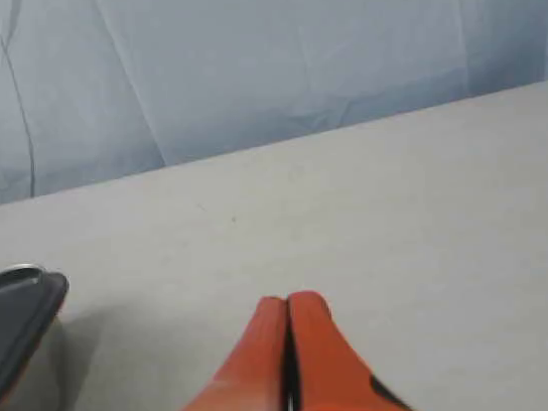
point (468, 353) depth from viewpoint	32.7 centimetres
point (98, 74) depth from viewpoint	67.5 centimetres
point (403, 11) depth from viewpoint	64.9 centimetres
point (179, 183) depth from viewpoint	64.1 centimetres
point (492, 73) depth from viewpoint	69.9 centimetres
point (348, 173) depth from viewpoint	56.6 centimetres
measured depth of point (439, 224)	45.0 centimetres
